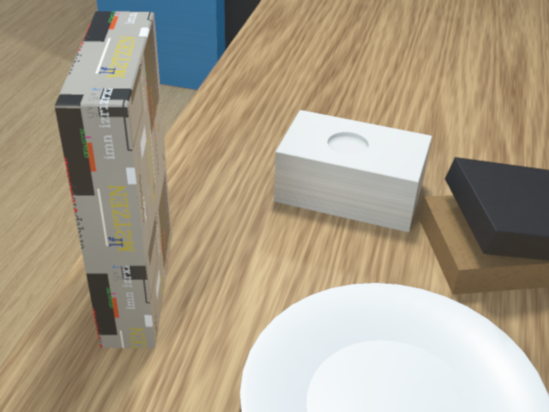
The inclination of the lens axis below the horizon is 39 degrees.
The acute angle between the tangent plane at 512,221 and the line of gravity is 78 degrees.
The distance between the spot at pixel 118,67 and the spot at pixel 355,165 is 8.2 inches.
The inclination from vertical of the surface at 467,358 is 65 degrees.
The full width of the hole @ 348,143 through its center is 1.2 inches.
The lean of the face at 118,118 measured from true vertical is 0 degrees.
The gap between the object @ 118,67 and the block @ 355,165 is 3.3 inches.
